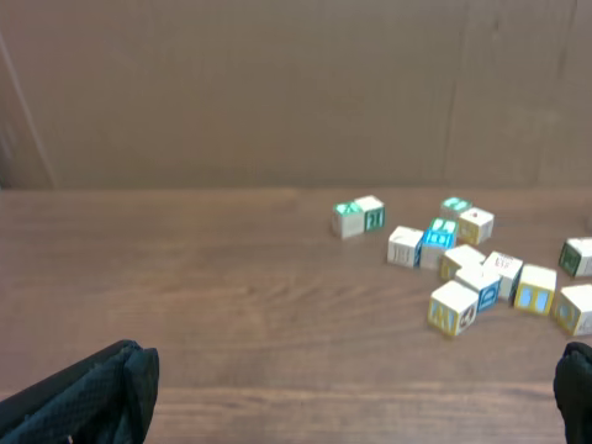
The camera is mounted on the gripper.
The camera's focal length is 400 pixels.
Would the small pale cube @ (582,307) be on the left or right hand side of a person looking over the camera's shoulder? right
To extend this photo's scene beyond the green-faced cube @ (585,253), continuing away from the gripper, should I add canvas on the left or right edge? right
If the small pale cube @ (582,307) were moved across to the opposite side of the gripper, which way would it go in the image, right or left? left
